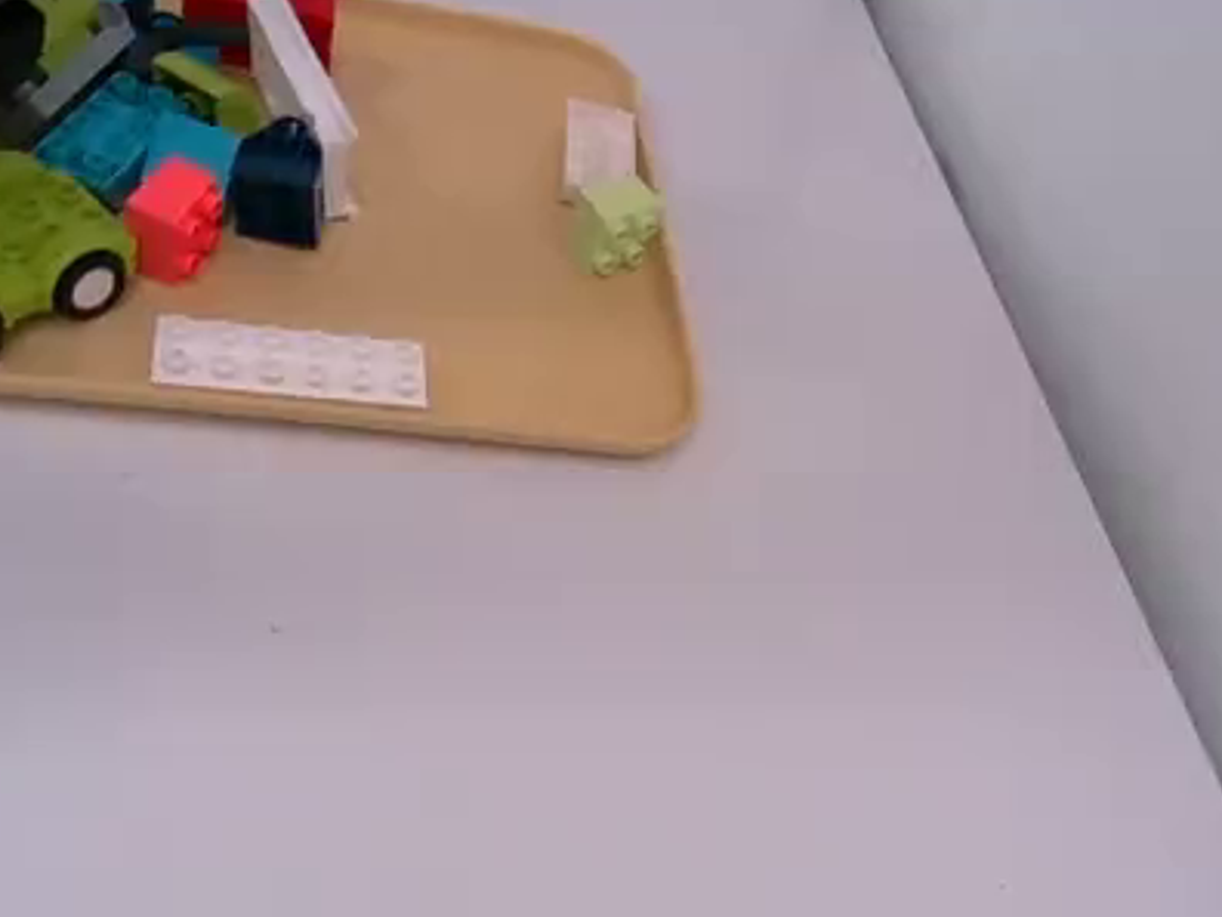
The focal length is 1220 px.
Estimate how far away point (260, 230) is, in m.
0.473
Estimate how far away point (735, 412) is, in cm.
49.9
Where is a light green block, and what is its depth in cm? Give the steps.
Position in the image: (618, 214)
Edge pixels: (620, 180), (620, 270)
Apparent size = 270 − 180 = 90 px
True size ≈ 3.6 cm
Depth = focal length × true size / apparent size = 1220 × 3.6 / 90 = 48.8 cm
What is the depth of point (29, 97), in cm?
44.6
